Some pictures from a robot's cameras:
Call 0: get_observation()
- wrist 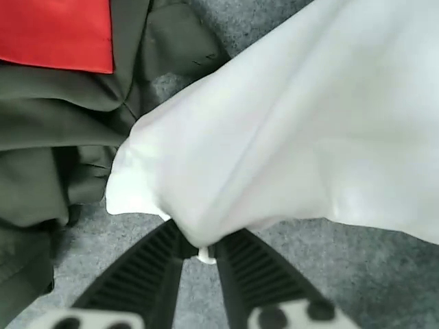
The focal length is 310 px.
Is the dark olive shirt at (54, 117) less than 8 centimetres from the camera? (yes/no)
No

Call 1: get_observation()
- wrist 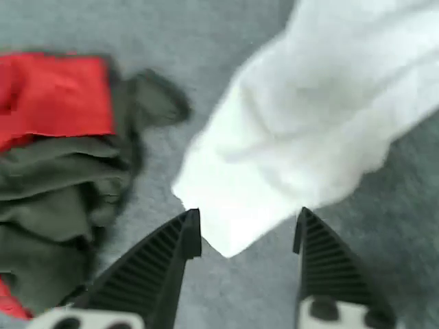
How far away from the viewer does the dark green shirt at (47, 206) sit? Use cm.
24.0

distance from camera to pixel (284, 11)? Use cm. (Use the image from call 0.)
18.1

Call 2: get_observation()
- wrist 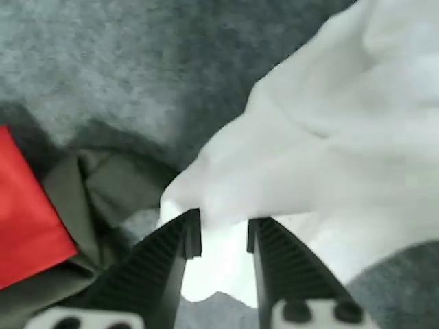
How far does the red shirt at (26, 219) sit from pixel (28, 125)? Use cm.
5.1

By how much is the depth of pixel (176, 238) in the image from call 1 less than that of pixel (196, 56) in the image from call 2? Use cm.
4.1

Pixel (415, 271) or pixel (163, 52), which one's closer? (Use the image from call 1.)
pixel (415, 271)

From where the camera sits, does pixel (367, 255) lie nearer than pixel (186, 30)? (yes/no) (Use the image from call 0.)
No

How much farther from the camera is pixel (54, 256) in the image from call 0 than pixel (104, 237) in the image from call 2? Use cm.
5.2

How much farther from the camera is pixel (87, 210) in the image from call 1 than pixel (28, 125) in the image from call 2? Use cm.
8.2

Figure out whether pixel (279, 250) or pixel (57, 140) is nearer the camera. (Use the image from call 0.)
pixel (57, 140)

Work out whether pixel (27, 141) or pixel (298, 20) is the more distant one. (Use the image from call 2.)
pixel (27, 141)

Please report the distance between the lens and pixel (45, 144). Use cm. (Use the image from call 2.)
17.2

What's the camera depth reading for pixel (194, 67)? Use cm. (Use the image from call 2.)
15.6

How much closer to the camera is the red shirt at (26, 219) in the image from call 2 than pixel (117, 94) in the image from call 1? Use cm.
10.8

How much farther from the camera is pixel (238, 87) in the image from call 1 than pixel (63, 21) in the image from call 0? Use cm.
9.6

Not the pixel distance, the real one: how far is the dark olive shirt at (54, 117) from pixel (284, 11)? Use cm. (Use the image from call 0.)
14.0

